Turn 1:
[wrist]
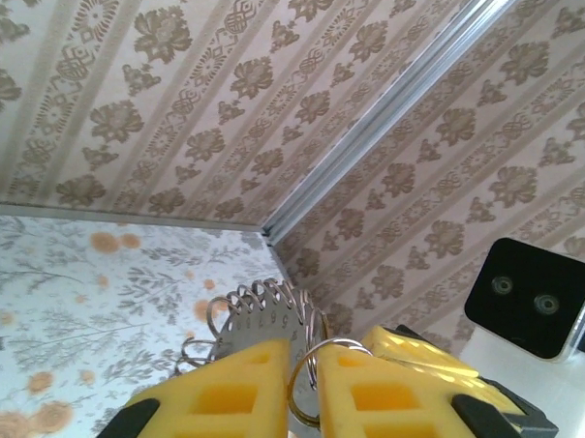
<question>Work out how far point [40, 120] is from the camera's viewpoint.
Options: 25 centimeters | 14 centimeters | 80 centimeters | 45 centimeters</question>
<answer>45 centimeters</answer>
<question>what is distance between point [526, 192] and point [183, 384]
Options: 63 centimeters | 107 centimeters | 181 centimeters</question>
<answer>63 centimeters</answer>
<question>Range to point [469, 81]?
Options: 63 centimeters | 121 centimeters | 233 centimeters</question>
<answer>63 centimeters</answer>
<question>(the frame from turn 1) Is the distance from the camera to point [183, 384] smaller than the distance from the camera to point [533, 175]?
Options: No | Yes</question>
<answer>Yes</answer>
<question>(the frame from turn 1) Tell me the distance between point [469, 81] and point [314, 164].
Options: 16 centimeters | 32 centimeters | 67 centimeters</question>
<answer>32 centimeters</answer>
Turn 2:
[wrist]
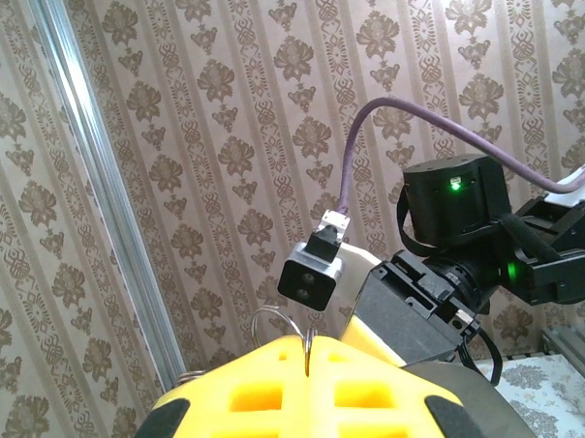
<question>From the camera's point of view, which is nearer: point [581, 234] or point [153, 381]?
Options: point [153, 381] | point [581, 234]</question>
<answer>point [581, 234]</answer>
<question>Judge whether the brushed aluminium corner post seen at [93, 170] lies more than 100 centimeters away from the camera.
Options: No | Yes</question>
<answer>No</answer>
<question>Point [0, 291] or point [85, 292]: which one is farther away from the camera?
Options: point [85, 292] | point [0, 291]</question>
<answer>point [85, 292]</answer>
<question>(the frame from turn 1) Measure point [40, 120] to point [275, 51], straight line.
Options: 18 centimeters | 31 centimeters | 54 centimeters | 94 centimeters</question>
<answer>31 centimeters</answer>
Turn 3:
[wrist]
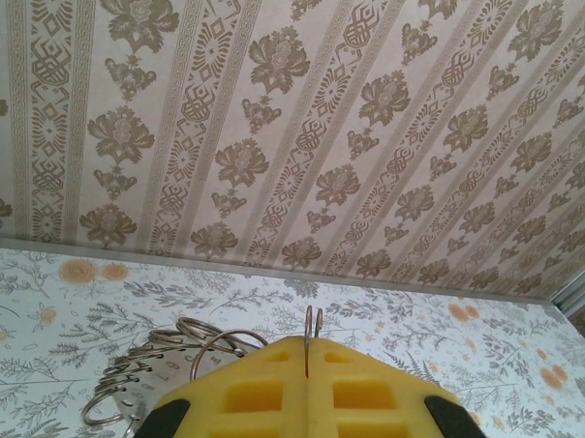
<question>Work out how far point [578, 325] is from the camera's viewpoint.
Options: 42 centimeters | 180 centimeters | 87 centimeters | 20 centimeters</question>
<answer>87 centimeters</answer>
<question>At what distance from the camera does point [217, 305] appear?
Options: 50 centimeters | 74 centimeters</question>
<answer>50 centimeters</answer>
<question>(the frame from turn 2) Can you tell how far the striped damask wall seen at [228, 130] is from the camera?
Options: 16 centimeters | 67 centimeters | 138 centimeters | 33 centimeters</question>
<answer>67 centimeters</answer>
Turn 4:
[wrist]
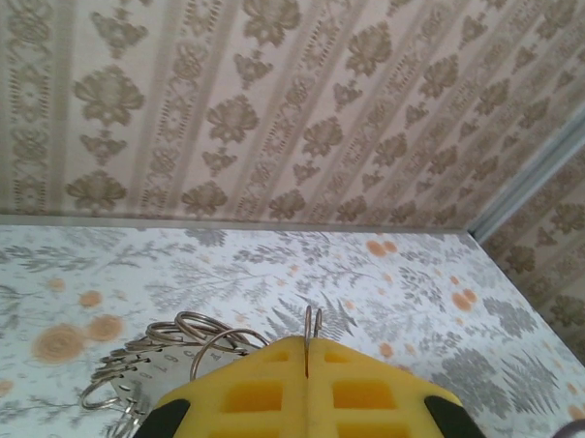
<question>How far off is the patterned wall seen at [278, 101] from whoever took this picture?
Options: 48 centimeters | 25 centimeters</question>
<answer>48 centimeters</answer>
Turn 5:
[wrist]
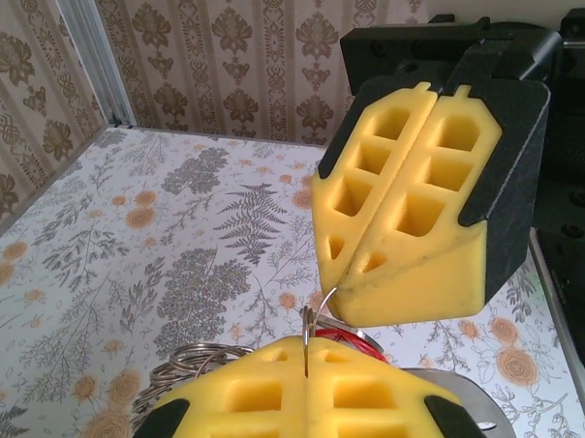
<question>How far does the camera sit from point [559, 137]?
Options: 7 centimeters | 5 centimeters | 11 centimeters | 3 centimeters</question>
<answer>11 centimeters</answer>
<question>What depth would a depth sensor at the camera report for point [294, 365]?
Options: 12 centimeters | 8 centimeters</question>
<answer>8 centimeters</answer>
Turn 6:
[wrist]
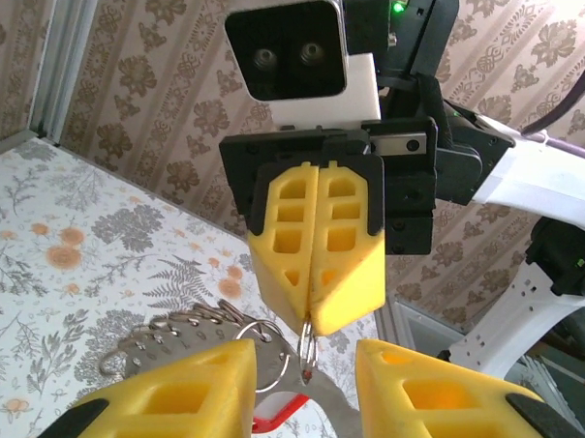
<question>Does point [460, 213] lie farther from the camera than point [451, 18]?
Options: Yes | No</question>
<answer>Yes</answer>
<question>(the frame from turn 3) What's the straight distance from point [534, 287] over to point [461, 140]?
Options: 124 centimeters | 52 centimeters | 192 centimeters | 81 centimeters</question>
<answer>52 centimeters</answer>
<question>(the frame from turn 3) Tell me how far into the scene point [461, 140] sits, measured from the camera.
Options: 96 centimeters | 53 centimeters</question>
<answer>53 centimeters</answer>
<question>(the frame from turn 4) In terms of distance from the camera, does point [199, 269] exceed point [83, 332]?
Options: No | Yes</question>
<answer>Yes</answer>
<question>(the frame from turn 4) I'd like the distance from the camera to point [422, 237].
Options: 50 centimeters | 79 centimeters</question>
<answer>79 centimeters</answer>
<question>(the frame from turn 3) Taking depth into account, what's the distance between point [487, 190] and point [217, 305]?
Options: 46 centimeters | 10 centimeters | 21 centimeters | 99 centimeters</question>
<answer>46 centimeters</answer>
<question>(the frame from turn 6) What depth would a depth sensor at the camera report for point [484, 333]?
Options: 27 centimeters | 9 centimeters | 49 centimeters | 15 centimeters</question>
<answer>49 centimeters</answer>
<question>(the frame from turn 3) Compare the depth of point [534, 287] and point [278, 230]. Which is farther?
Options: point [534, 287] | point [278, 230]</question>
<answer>point [534, 287]</answer>
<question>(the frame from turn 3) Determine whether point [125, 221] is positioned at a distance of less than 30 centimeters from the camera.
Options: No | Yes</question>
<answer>No</answer>
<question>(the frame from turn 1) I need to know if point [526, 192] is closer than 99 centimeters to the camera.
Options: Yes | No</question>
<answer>Yes</answer>
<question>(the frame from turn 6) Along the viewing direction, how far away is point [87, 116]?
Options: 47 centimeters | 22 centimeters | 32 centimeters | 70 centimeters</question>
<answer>70 centimeters</answer>
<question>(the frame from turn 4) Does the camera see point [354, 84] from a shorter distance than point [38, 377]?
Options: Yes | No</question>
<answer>No</answer>
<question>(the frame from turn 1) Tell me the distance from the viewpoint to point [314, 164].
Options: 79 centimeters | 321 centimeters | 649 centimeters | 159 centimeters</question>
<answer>79 centimeters</answer>
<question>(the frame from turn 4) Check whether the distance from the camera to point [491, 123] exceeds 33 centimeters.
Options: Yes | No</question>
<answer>Yes</answer>
